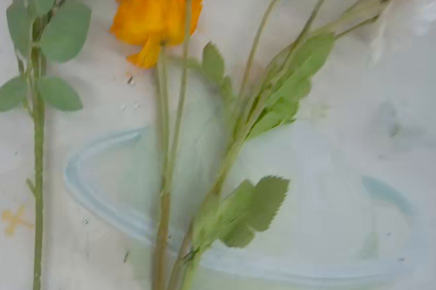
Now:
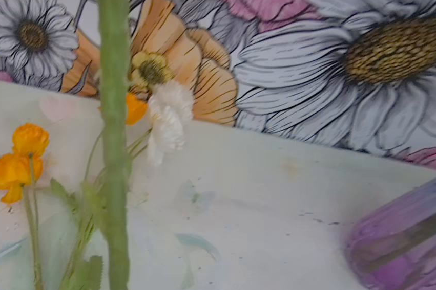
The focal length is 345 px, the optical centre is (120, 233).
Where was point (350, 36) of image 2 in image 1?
out of view
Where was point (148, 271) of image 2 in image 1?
[315, 219]
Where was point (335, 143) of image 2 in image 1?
out of view
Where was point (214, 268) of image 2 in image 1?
[408, 240]
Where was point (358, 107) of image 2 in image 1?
out of view
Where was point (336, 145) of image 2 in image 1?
out of view
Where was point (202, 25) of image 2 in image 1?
out of view
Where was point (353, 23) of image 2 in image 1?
out of view
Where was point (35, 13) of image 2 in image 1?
out of view
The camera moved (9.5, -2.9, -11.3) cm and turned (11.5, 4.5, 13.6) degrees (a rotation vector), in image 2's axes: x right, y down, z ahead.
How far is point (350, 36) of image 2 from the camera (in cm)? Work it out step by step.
In image 1: out of view, so can't triangulate
Depth: about 39.9 cm
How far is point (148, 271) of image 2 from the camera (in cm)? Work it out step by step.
In image 1: (315, 219)
Lens distortion: small
Without the rotation = (315, 219) rotated by (-11.5, -4.5, -13.6) degrees = (280, 246)
Parallax in x = 280 - 148 = 132 px
Pixels from centre = 280 - 120 = 160 px
Depth = (focal length * move right - pixels from centre * move ahead) / parallax = (345 * 9.5 - 160 * (-11.3)) / 132 = (3277.5 - (-1808)) / 132 = 5085.5 / 132 = 38.5 cm
